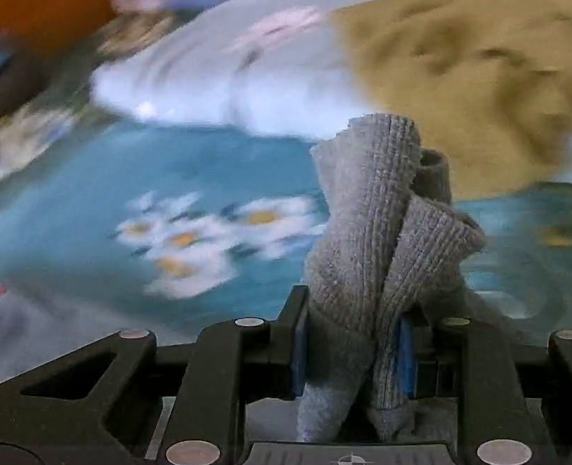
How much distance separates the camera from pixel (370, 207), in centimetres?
11.7 cm

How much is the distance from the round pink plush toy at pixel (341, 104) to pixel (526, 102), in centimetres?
not in this picture

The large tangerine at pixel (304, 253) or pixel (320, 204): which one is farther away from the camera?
not in this picture

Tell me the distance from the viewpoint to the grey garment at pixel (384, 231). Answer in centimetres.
11.6 cm

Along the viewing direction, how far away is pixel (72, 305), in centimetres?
38.5 cm

